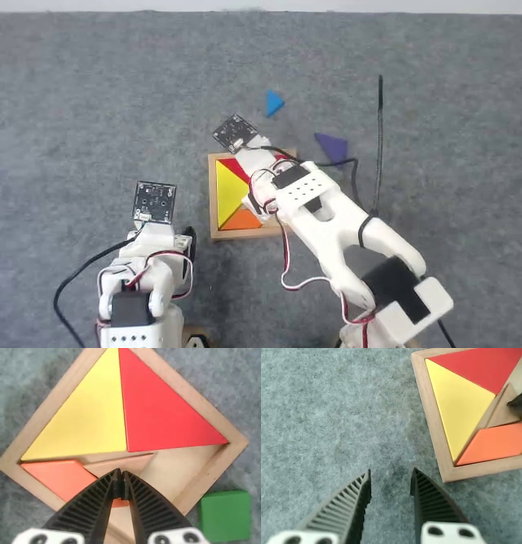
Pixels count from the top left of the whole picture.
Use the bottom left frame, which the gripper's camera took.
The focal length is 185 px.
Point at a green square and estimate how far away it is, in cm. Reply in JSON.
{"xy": [225, 515], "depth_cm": 13.7}
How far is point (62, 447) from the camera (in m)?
0.13
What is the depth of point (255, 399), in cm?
13.6
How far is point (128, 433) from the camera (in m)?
0.12
